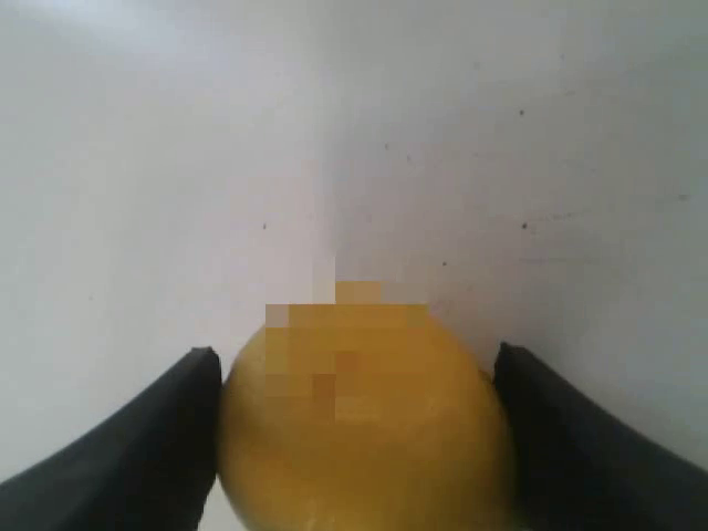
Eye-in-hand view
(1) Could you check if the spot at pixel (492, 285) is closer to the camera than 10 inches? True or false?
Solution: true
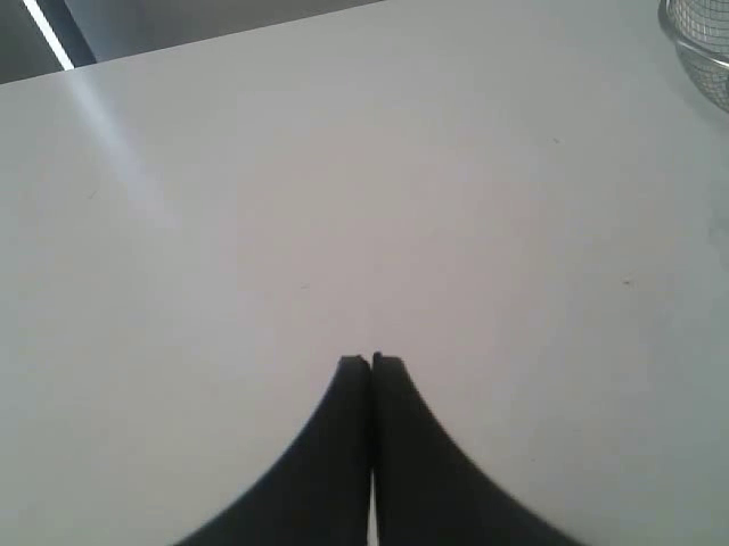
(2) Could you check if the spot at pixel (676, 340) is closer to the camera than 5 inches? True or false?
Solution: false
